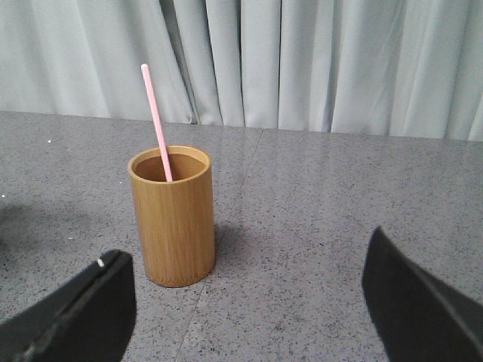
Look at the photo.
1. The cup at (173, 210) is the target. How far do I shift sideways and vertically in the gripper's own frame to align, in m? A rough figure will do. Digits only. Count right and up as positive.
-0.07, -0.09
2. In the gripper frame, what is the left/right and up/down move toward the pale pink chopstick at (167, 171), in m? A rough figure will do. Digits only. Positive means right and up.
-0.08, -0.06
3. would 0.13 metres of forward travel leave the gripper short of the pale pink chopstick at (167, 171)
yep
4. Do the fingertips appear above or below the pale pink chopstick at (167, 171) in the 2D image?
below
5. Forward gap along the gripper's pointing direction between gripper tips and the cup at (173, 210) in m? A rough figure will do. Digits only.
0.22
